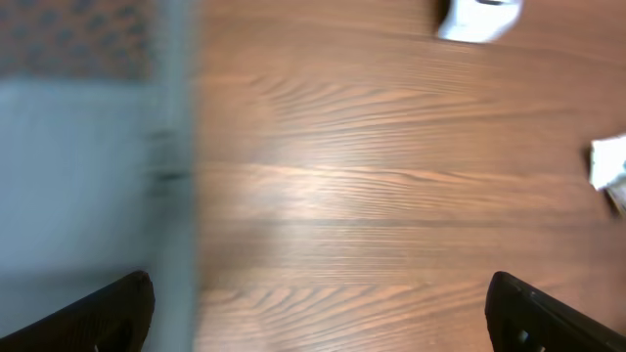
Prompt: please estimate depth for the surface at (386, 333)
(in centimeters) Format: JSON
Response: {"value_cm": 43.4}

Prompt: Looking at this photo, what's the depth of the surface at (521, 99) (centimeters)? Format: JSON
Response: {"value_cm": 51.7}

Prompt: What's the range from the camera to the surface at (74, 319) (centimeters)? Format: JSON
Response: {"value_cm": 6.8}

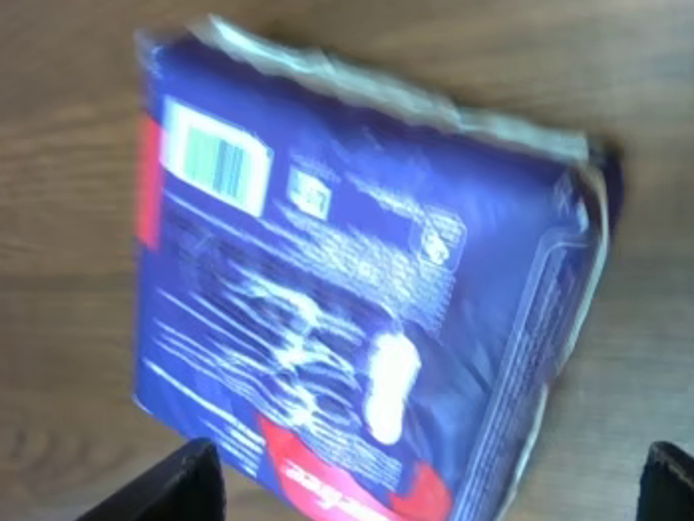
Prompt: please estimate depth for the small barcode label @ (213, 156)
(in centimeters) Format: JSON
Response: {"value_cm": 17.3}

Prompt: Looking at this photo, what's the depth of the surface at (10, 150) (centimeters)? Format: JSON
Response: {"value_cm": 31.7}

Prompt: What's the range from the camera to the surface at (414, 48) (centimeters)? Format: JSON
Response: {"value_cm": 18.8}

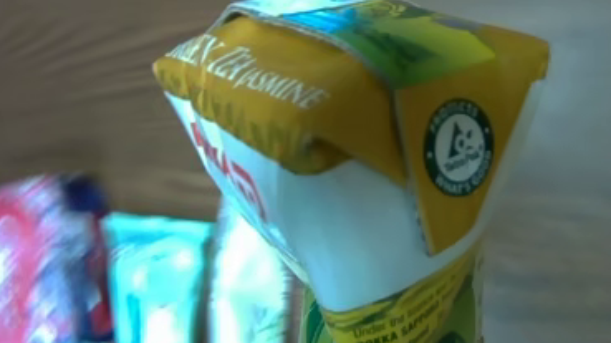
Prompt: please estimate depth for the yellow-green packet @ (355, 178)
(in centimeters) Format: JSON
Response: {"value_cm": 5.9}

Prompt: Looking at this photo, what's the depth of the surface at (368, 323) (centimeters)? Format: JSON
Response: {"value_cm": 6.6}

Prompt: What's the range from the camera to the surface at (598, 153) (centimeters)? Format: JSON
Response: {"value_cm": 33.9}

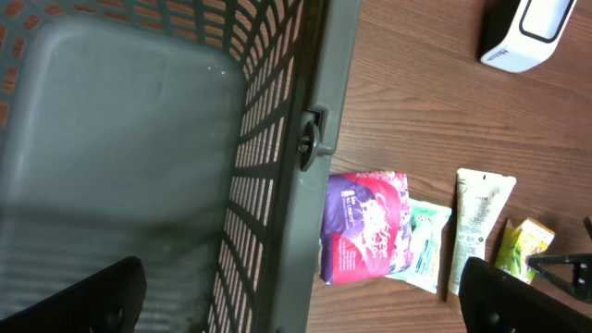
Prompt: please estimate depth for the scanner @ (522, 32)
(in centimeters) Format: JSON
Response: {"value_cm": 43.4}

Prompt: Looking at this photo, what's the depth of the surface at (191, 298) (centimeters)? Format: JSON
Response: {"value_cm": 36.9}

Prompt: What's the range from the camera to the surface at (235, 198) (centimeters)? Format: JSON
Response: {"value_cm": 31.2}

